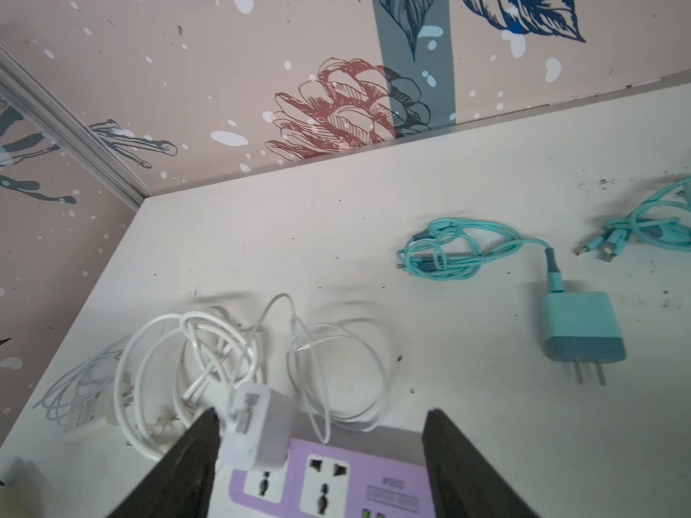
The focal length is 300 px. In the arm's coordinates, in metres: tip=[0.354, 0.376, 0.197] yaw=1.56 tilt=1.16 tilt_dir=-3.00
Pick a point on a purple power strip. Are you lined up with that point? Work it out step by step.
Purple power strip: pixel (387, 485)
Where the gripper would land if it went straight down: (397, 471)
Gap right in the picture ~ -0.008 m
Gap up in the picture ~ -0.008 m
Picture right, in the arm's axes = (cos(yaw), sin(yaw)) = (cos(1.56), sin(1.56)) = (0.011, 1.000)
Picture up, in the arm's axes = (-sin(yaw), cos(yaw)) = (-1.000, 0.011)
Move = gap right * picture right + gap up * picture up = -0.008 * (0.011, 1.000) + (-0.008) * (-1.000, 0.011) = (0.008, -0.008) m
Target = tip + move = (0.354, 0.376) + (0.008, -0.008) = (0.362, 0.368) m
Length of the move = sqrt(0.008**2 + (-0.008)**2) = 0.011 m
Lined up (within 0.02 m)? 0.011 < 0.02, so yes
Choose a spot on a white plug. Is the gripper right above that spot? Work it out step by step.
White plug: pixel (254, 447)
Where the gripper would land if it went straight down: (397, 471)
Gap right in the picture ~ -0.085 m
Gap up in the picture ~ 0.010 m
Picture right, in the arm's axes = (cos(yaw), sin(yaw)) = (cos(1.56), sin(1.56)) = (0.011, 1.000)
Picture up, in the arm's axes = (-sin(yaw), cos(yaw)) = (-1.000, 0.011)
Move = gap right * picture right + gap up * picture up = -0.085 * (0.011, 1.000) + 0.010 * (-1.000, 0.011) = (-0.011, -0.085) m
Target = tip + move = (0.354, 0.376) + (-0.011, -0.085) = (0.343, 0.291) m
Length of the move = sqrt((-0.011)**2 + (-0.085)**2) = 0.086 m
Lined up (within 0.02 m)? 0.086 >= 0.02, so no
